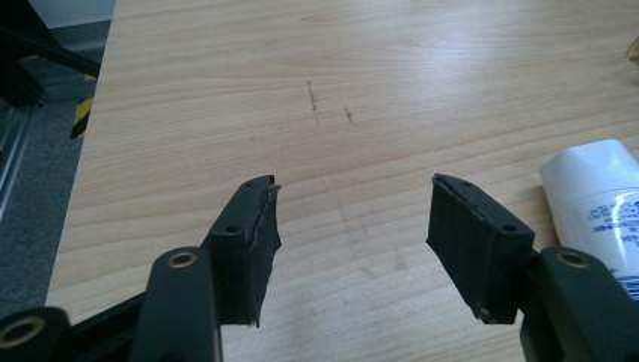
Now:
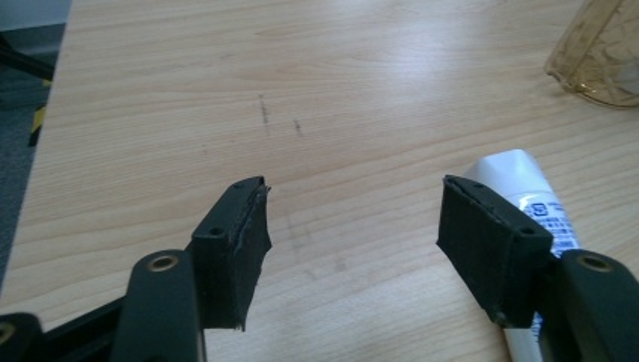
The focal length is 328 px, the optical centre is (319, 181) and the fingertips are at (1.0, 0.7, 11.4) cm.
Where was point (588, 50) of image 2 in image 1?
out of view
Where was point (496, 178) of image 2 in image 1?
[587, 172]
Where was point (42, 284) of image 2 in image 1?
[92, 269]
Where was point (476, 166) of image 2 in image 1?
[559, 159]
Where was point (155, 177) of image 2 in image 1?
[202, 163]
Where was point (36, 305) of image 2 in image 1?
[86, 290]
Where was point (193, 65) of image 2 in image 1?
[238, 51]
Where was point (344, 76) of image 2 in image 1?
[396, 62]
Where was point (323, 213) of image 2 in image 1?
[380, 206]
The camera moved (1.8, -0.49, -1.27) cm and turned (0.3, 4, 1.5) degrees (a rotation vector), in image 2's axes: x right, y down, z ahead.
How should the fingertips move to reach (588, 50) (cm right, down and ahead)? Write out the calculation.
Same point in image 1: out of view, so can't triangulate
Estimated depth ~ 21.6 cm
Right of the camera ~ 17.9 cm
Down from the camera ~ -8.7 cm
Offset = (right, down, depth) - fingertips = (17.9, -8.7, 21.6) - (1.0, 0.7, 11.4) = (16.9, -9.4, 10.2) cm
Would the fingertips close on that exact spot? no
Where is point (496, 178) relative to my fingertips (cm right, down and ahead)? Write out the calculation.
Same point in image 1: (587, 172)
Lens distortion: small
Corrected for the turn = (587, 172) rotated by (-0.3, -4, -1.5) degrees = (550, 168)
Disparity in x = 550 - 496 = 54 px
Pixels from centre = 550 - 319 = 231 px
Depth = (focal length * move right - pixels from centre * move ahead) / disparity = (328 * 1.8 - 231 * (-1.27)) / 54 = (590.4 - (-293.37)) / 54 = 883.77 / 54 = 16.4 cm
Right of the camera = (x - centre x) * depth / focal length = (496 - 319) * 16.4 / 328 = 8.8 cm
Down from the camera = (y - centre y) * depth / focal length = (178 - 181) * 16.4 / 328 = -0.1 cm
Offset = (right, down, depth) - fingertips = (8.8, -0.1, 16.4) - (1.0, 0.7, 11.4) = (7.8, -0.8, 5.0) cm
Would the fingertips close on that exact spot? no
